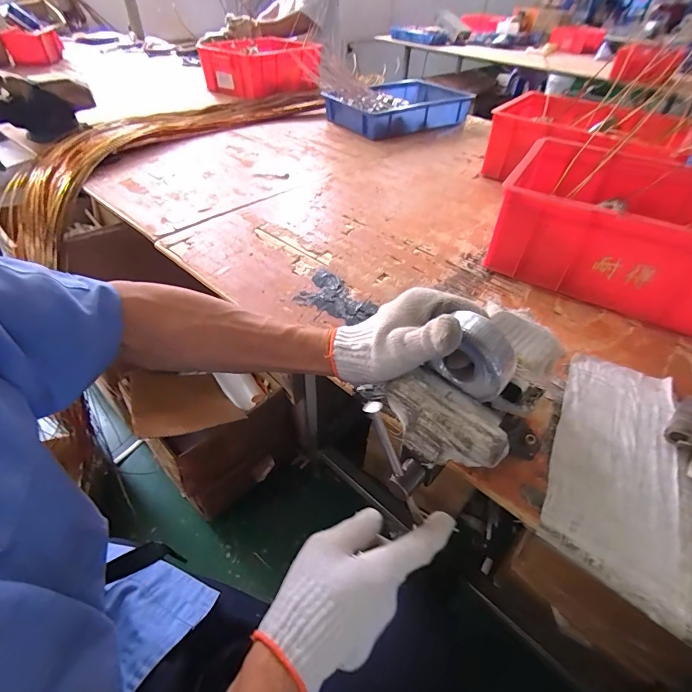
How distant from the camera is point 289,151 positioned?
3.477ft

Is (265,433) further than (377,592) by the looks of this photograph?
Yes

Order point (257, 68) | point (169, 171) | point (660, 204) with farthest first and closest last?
point (257, 68) → point (169, 171) → point (660, 204)

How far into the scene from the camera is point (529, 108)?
40.07 inches

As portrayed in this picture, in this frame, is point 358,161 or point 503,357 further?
point 358,161

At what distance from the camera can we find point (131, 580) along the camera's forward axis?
1.358 feet

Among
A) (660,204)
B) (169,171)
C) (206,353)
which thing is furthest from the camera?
(169,171)

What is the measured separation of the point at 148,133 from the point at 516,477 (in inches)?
48.62

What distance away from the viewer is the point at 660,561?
351 millimetres

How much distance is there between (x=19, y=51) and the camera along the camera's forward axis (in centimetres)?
165.5

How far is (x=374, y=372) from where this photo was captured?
0.339 meters

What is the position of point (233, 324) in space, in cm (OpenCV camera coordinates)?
(-10.7, -2.0, 37.1)

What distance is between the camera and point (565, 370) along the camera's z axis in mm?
513

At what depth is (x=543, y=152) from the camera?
0.770 meters

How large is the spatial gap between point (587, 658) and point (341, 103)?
1.561 m

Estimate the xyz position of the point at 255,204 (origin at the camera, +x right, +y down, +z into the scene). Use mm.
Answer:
(-193, -301, 828)

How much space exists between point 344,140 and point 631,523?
3.803 feet

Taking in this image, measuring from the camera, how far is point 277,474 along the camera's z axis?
119.0 centimetres

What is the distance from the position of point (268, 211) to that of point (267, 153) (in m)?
0.352

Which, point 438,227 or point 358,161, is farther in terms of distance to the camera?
point 358,161

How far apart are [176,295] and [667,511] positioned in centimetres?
52.4

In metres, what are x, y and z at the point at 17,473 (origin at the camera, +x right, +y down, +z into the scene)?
(-0.230, 0.089, 0.273)

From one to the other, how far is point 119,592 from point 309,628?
25.3 cm
